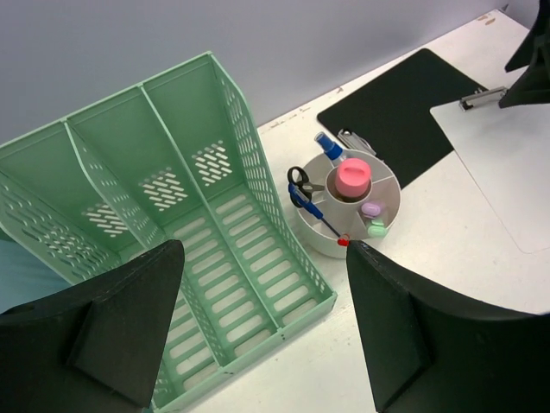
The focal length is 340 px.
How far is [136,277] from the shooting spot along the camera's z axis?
0.103 m

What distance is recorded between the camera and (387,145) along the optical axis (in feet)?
2.004

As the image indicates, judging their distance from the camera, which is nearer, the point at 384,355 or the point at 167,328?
the point at 384,355

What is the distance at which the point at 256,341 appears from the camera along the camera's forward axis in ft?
1.550

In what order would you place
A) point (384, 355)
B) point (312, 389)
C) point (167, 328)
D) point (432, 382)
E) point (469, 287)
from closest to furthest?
point (432, 382) < point (384, 355) < point (167, 328) < point (312, 389) < point (469, 287)

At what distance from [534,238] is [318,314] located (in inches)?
14.33

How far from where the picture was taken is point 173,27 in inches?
16.78

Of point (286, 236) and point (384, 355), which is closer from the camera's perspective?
point (384, 355)

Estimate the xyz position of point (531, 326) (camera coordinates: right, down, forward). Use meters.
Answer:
(0.034, 0.016, 0.043)

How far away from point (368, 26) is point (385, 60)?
0.388 feet

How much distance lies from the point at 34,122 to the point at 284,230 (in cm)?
35.0

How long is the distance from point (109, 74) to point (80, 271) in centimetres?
24.6

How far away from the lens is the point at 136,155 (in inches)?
15.95

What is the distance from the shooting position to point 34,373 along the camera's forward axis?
6.1 cm

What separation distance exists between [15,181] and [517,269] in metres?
0.653

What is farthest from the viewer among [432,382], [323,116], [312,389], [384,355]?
[323,116]

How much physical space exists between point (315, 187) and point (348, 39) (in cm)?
31.1

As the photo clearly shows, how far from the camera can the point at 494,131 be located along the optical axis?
60.9 centimetres

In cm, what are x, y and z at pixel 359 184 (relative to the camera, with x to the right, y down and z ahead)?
(10.2, -2.6, 40.8)

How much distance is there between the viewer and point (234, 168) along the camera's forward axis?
53.5 cm

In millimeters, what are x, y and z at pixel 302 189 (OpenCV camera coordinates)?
(38, -23, 467)

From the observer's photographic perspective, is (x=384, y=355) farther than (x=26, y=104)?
No

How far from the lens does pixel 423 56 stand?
0.710m
